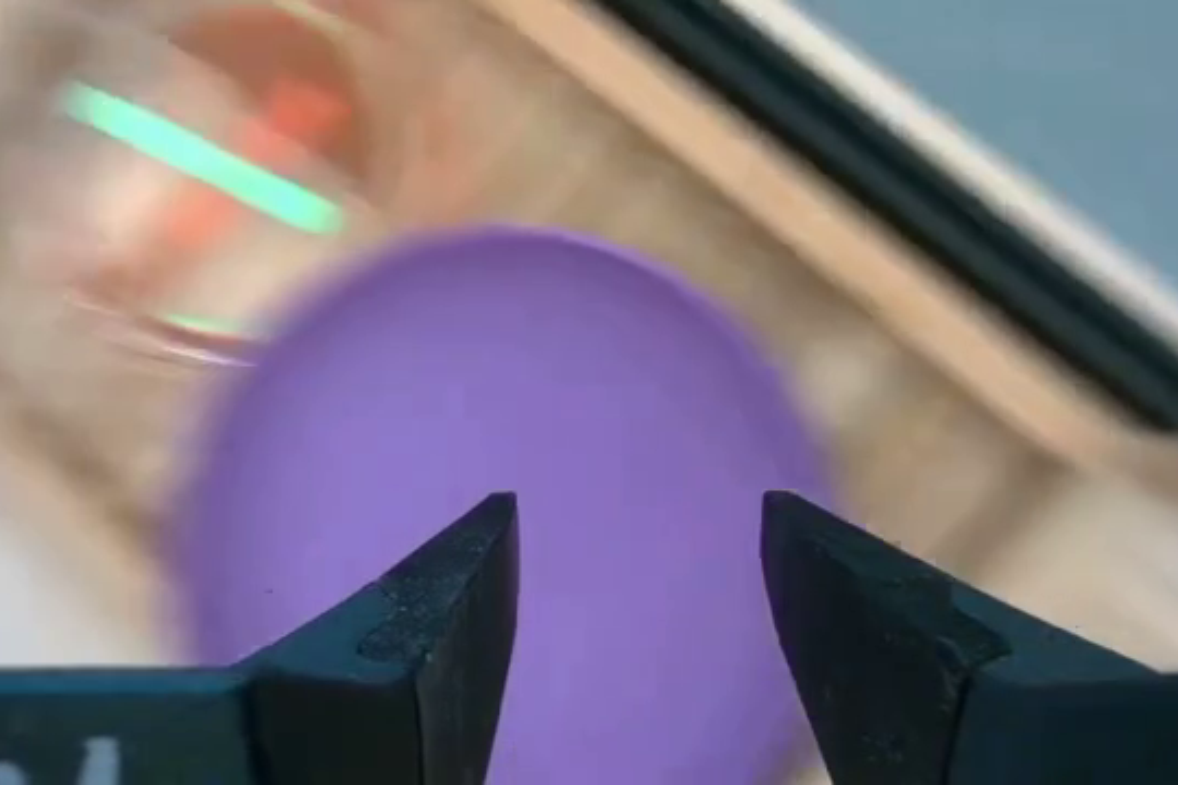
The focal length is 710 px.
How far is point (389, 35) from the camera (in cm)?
25.3
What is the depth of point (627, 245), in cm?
24.3
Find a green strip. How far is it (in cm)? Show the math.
Location: (99, 110)
Edges: (66, 91), (339, 227)
Size in pixels = √((339 − 66)² + (227 − 91)²) = 305 px
Physical size ≈ 11.5 cm
Depth = focal length × physical size / size in pixels = 710 × 11.5 / 305 = 26.8 cm
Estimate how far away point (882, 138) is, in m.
0.23
